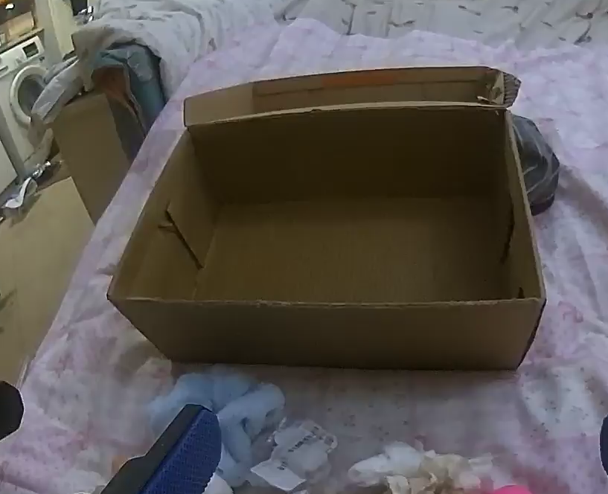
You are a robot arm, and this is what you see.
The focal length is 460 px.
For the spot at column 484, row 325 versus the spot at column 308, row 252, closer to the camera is the spot at column 484, row 325.
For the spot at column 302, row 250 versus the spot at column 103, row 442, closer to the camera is the spot at column 103, row 442.
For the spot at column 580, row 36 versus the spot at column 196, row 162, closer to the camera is the spot at column 196, row 162.
